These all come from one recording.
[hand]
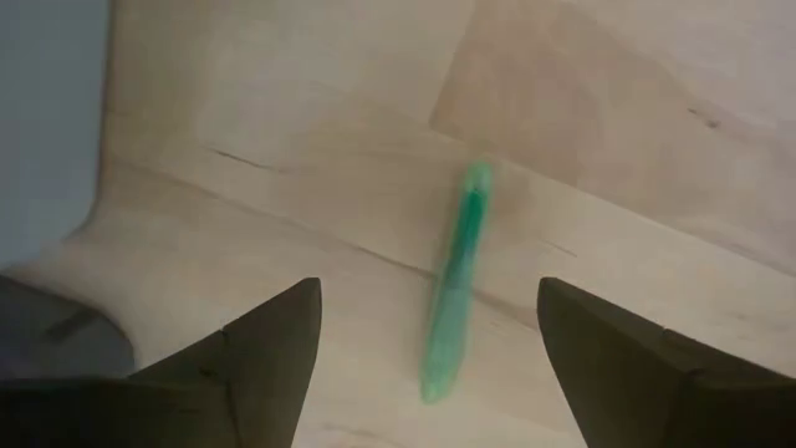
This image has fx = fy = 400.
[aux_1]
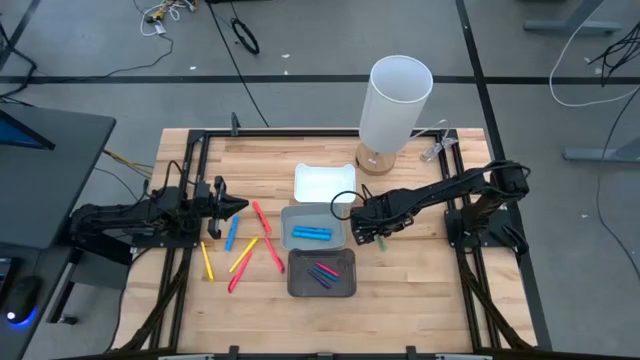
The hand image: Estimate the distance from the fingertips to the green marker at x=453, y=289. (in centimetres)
3.6

